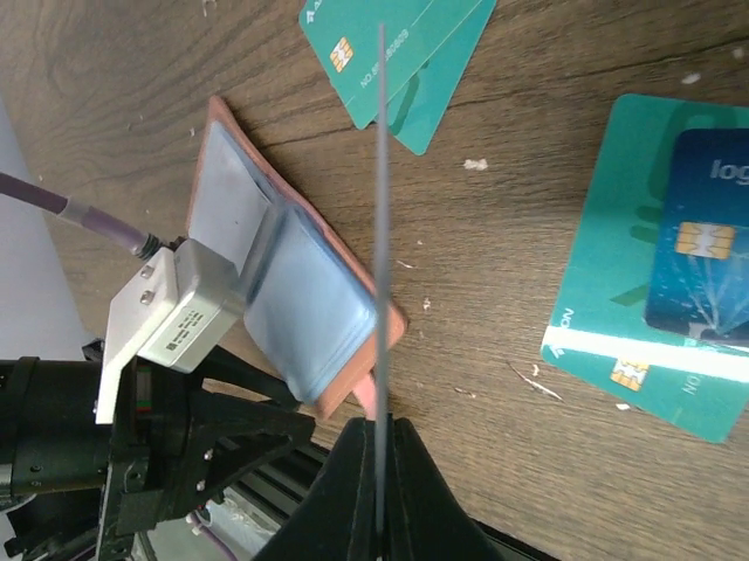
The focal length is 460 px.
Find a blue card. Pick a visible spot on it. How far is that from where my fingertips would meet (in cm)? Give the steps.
Where the fingertips would meet: at (379, 445), depth ≈ 9.5 cm
Blue card: at (698, 297), depth ≈ 11.8 cm
Ahead = object depth - fingertip depth = 11.8 - 9.5 = 2.3 cm
Right of the fingertips ≈ 8.4 cm
Down from the fingertips ≈ -3.0 cm
Straight-line distance = sqrt(ahead^2 + right^2 + down^2) = sqrt(2.3^2 + 8.4^2 + (-3.0)^2) = 9.2 cm
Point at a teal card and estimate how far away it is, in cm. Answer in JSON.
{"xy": [691, 382], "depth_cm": 12.7}
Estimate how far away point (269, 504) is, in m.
0.366
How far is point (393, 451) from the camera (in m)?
0.078
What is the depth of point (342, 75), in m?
0.178
